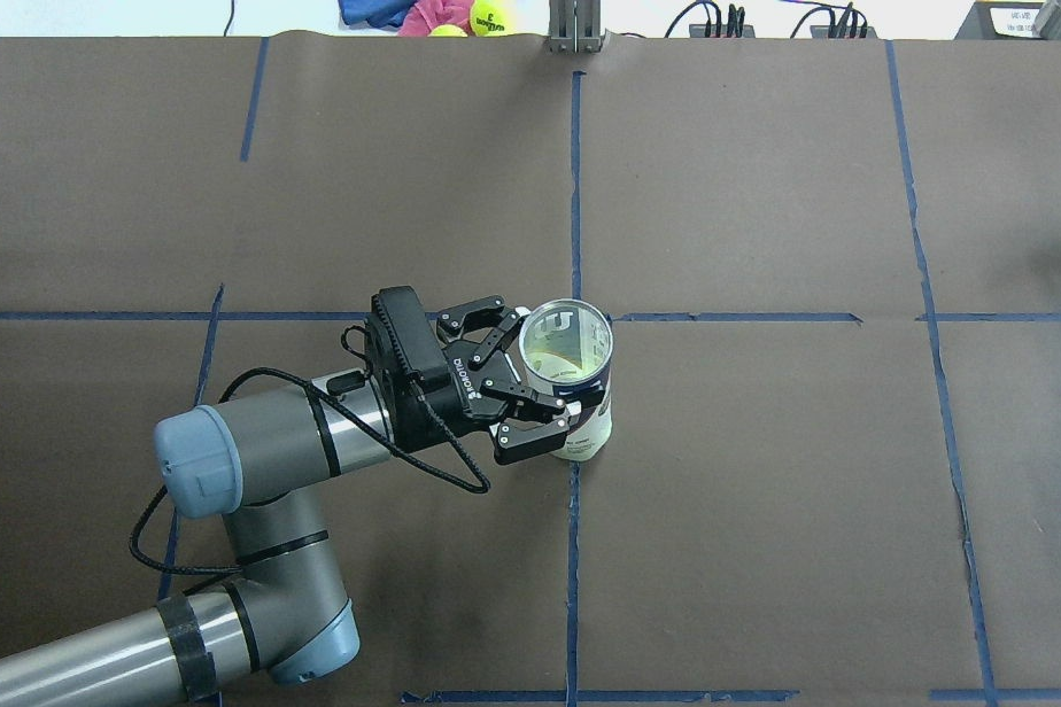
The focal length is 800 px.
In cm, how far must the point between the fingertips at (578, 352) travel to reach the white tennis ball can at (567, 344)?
5.6
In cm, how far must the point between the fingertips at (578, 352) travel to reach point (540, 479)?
19.2
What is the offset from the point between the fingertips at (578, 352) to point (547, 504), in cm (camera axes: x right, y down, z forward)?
-3.4, 14.5, 13.6
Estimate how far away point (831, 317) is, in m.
0.899
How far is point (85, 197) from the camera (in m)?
0.944
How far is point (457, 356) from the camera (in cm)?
64.8
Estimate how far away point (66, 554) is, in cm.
79.6
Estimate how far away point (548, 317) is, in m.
0.692
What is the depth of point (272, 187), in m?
0.953
